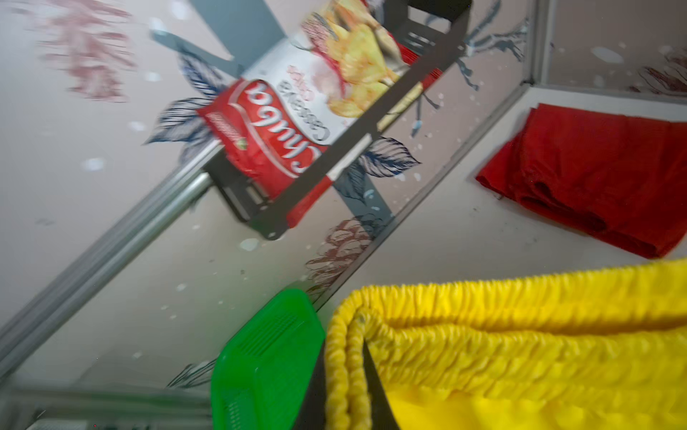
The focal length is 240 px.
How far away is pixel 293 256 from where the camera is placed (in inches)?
21.87

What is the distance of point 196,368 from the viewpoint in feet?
1.763

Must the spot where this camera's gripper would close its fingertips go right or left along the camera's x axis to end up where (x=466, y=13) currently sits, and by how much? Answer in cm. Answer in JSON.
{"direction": "right", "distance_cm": 16.0}

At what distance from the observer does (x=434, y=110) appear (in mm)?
600

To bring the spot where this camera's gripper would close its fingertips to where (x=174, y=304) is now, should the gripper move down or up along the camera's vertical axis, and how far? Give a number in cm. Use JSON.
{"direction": "down", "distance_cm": 11.4}

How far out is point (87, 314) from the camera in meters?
0.379

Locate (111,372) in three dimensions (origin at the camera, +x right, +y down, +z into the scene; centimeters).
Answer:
(-41.8, 27.5, 43.6)

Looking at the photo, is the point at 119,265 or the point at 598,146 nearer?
the point at 119,265

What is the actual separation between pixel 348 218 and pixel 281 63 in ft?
1.211

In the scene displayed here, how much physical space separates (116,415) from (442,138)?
890 mm

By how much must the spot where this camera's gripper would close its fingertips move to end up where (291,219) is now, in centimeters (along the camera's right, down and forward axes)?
(-6.5, -3.9, 21.6)

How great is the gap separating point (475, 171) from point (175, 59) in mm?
637

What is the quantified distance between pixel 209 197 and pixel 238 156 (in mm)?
143

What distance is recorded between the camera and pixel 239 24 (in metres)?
0.335

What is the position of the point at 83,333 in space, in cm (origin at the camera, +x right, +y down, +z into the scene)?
(-41.5, 18.6, 38.7)

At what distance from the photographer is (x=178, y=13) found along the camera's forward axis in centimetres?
29.9

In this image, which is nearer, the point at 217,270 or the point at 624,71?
the point at 217,270

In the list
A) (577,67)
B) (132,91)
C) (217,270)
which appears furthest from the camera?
(577,67)

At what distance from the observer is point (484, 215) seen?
1.772 feet

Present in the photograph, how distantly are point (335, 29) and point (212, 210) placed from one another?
0.323 metres

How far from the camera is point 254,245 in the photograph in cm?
49.0

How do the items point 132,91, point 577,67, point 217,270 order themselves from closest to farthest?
1. point 132,91
2. point 217,270
3. point 577,67

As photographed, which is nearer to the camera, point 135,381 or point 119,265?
point 119,265

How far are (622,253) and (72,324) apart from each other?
88.9 cm

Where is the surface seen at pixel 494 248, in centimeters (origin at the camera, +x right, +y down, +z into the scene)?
(31.1, 7.4, 49.3)

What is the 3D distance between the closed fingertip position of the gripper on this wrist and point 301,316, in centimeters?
53.7

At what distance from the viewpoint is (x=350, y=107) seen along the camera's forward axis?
12.02 inches
